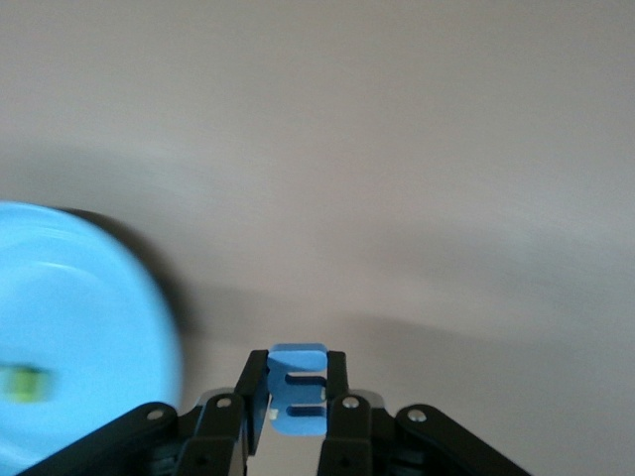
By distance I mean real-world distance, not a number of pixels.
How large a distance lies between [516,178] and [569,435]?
16.7 centimetres

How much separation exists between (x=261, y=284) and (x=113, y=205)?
0.110 meters

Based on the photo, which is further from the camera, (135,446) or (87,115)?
(87,115)

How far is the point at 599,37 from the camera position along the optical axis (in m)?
0.226

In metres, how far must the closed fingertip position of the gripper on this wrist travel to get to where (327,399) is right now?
0.041

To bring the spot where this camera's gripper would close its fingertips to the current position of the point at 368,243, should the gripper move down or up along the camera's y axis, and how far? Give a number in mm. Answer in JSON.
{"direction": "up", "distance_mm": 62}

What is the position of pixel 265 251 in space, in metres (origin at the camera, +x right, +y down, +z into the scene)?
(-0.035, 0.006, 0.246)

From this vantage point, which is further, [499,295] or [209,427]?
[499,295]

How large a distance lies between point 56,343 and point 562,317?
328mm

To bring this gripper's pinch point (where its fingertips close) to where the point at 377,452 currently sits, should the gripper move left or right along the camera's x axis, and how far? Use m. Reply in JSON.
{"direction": "right", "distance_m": 0.026}

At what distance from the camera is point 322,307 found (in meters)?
0.246

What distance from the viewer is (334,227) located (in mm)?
243

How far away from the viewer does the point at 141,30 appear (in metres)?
0.241

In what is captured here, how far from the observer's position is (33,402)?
25.8 cm

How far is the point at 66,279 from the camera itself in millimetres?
249

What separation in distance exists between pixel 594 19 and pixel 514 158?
0.299 ft

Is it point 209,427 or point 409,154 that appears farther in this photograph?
point 409,154

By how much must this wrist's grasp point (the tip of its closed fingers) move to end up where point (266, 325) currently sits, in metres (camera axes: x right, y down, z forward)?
(-0.025, -0.008, 0.085)

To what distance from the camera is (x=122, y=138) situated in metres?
0.247

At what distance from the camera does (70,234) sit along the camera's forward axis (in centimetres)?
23.9

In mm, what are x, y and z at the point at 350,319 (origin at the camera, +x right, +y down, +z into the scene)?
(19, 50, 246)

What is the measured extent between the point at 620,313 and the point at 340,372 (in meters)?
0.201

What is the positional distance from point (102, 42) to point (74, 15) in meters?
0.024

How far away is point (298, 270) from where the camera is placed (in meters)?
0.246

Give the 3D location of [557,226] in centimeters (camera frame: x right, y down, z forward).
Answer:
(14.5, -1.0, 23.5)
